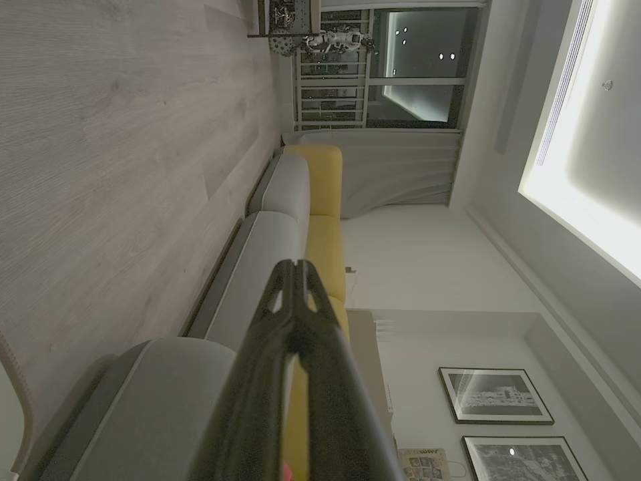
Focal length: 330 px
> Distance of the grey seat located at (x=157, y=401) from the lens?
It's roughly 58.8 centimetres from the lens.
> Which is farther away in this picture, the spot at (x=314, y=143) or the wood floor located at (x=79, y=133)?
The spot at (x=314, y=143), it's more distant.
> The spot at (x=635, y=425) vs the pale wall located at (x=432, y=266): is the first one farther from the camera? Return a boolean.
False
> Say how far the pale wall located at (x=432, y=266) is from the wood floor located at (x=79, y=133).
287.7 centimetres
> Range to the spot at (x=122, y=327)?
I'd estimate 79.3 centimetres.
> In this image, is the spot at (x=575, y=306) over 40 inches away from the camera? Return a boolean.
True
